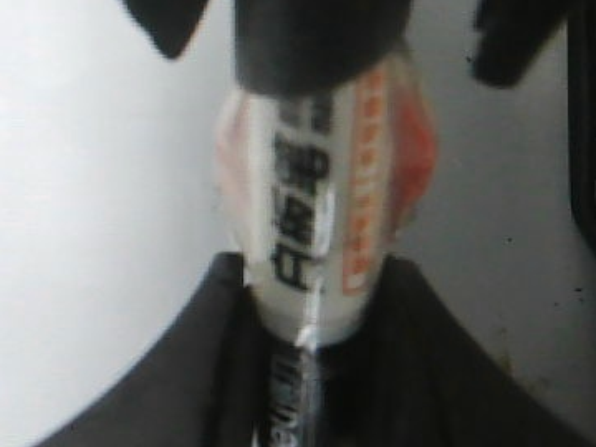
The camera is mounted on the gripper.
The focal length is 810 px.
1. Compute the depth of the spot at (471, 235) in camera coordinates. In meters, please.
1.039 metres.
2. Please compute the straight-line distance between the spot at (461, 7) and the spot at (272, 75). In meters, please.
0.966 metres.
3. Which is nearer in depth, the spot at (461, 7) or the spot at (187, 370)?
The spot at (187, 370).
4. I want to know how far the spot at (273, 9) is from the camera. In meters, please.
0.085 metres.
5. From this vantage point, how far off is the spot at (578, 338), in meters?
1.025 metres.
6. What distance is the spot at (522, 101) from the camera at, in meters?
0.998 metres.
